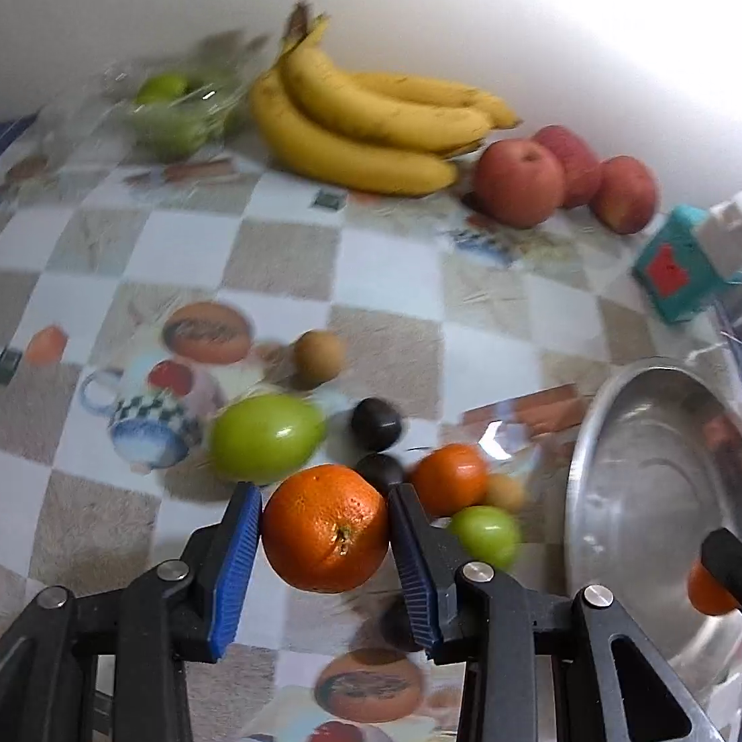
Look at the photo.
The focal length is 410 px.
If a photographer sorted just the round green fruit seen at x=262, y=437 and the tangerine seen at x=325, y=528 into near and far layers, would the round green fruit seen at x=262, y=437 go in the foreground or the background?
the background
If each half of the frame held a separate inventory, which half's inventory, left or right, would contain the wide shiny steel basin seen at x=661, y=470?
right
